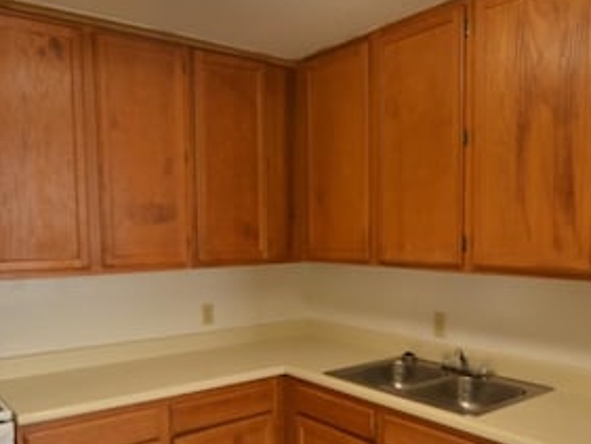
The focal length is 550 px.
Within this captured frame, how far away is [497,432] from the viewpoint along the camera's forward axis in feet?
5.54

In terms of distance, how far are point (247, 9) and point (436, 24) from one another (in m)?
0.75

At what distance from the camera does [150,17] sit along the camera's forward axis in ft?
7.84

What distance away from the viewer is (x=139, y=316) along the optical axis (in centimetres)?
276

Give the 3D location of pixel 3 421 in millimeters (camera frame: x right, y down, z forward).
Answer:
(-1002, 691, 1860)

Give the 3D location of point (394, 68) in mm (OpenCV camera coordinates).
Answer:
(427, -648, 2441)

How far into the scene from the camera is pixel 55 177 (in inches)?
90.6

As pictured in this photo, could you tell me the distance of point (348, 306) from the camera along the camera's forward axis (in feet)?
10.3

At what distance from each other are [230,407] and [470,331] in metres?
1.14

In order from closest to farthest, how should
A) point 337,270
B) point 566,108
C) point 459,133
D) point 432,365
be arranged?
point 566,108 → point 459,133 → point 432,365 → point 337,270

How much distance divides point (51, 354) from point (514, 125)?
84.9 inches

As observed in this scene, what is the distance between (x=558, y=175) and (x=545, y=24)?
504 mm

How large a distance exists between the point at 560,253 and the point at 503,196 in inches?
11.5

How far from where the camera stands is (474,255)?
83.2 inches

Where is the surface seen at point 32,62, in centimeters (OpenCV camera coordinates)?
(-103, -62, 226)

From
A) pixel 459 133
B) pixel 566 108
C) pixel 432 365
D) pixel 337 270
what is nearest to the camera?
pixel 566 108

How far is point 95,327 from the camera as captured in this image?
262 cm

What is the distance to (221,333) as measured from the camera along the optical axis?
3003 millimetres

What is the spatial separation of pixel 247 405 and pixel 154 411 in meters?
0.44

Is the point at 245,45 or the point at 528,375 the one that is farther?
the point at 245,45

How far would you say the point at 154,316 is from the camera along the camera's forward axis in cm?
281

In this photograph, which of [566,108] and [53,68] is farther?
[53,68]

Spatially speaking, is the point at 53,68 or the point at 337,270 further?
the point at 337,270
